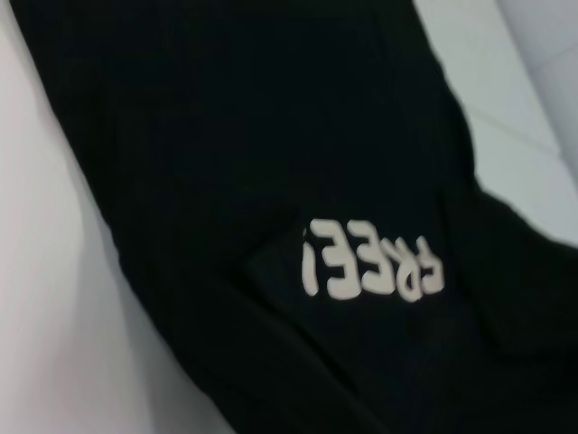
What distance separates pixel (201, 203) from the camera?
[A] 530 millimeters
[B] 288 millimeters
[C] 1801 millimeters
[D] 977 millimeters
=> [B]
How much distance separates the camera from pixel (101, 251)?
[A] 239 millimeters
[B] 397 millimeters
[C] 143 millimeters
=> [A]
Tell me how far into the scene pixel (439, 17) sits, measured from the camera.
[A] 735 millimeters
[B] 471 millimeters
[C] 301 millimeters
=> [A]
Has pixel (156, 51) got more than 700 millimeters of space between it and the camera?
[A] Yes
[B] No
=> [B]
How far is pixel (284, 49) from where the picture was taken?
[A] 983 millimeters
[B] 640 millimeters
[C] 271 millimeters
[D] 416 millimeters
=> [D]
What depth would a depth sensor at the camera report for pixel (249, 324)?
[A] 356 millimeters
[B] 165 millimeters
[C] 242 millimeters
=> [C]
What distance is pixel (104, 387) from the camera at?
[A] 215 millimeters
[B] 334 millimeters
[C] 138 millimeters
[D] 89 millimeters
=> [A]
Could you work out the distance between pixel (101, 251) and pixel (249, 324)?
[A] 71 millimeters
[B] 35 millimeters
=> [A]
